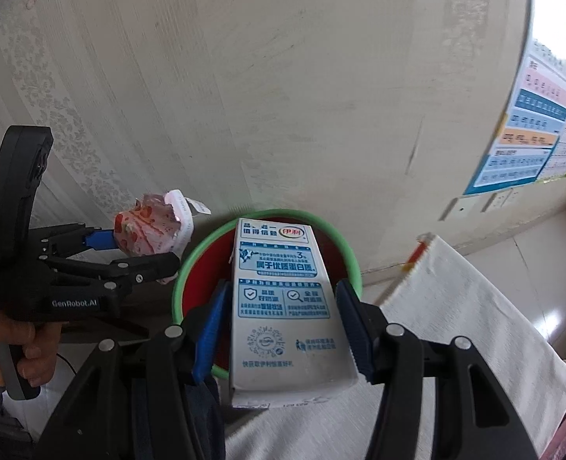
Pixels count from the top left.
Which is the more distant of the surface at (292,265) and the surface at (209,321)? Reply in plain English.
The surface at (292,265).
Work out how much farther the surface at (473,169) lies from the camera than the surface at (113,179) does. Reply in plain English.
Something like 3.2 in.
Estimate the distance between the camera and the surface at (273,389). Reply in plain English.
3.0 in from the camera.
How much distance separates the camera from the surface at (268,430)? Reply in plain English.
The depth is 8.3 in.
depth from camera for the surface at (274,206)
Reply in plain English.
15.1 in.
